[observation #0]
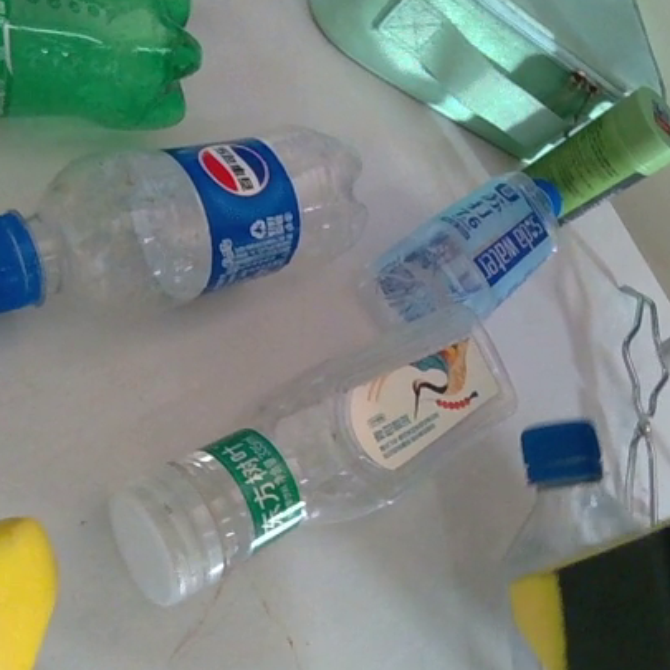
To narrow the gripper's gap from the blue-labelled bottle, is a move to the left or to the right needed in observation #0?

left

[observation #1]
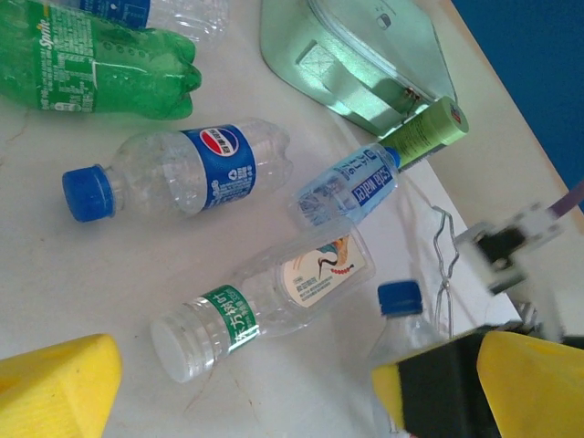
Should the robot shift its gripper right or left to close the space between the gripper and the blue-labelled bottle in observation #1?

left

